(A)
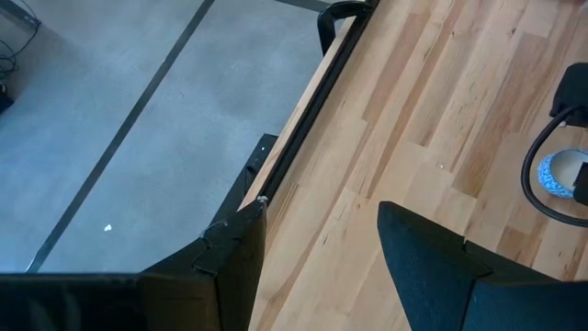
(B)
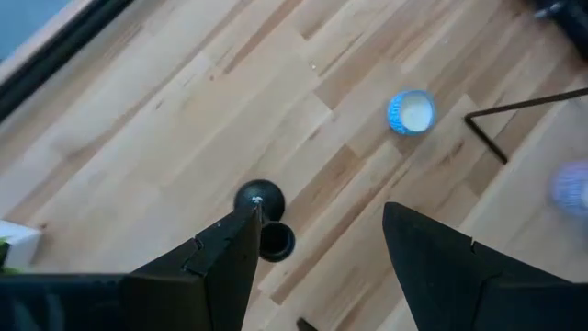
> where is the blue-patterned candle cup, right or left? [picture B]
right
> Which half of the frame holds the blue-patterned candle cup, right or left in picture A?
right
